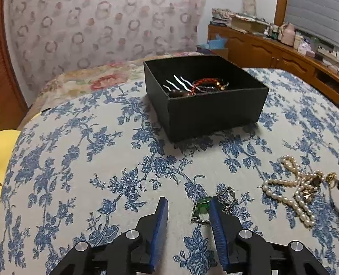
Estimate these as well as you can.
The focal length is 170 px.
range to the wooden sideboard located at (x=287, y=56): 107.6 cm
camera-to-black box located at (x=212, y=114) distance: 18.0 cm
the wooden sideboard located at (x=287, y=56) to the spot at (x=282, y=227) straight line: 151.8 cm
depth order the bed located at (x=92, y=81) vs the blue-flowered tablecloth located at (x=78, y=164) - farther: the bed
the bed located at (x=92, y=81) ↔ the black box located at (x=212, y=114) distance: 112.7 cm
